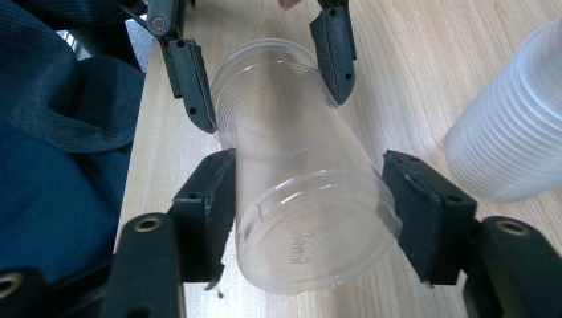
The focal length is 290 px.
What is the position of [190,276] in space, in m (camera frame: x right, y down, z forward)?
(-0.023, 0.030, 0.074)

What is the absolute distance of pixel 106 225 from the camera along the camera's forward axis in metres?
0.24

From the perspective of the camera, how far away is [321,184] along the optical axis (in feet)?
0.25

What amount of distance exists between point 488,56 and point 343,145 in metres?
0.24

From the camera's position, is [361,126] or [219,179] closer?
[219,179]

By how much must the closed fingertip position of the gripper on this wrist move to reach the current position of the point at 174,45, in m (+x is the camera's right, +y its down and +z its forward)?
(-0.051, -0.051, 0.002)

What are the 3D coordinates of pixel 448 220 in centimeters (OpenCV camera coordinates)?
(4.0, 1.5, 6.9)

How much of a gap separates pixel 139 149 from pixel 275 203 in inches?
8.39

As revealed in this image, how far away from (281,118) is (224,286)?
14.9 centimetres

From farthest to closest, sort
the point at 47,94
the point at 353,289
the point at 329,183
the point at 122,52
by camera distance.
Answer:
1. the point at 122,52
2. the point at 47,94
3. the point at 353,289
4. the point at 329,183

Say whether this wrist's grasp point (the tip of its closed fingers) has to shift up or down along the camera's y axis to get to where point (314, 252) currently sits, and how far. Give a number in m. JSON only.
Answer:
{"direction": "down", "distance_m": 0.027}

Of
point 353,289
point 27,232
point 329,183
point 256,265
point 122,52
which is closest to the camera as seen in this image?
point 329,183

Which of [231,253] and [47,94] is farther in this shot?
[47,94]

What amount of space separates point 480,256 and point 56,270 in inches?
10.78

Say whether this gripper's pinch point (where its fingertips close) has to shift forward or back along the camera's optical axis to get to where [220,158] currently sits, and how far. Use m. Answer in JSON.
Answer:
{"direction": "back", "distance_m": 0.019}

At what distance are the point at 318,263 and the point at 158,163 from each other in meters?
0.18

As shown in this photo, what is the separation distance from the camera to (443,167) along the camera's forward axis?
0.22m

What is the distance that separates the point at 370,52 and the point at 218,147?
165 mm

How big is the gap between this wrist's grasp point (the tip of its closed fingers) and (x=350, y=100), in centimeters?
15.6

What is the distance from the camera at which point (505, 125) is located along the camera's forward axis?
0.496ft

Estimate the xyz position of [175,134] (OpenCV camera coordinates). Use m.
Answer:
(-0.092, -0.021, 0.252)

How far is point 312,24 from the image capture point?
0.13 meters

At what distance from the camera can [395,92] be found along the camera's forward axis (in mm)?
247

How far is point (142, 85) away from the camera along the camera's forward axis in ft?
1.00

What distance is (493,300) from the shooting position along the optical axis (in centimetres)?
5.9

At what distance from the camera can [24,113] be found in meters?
0.25

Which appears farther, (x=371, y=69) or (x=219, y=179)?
(x=371, y=69)
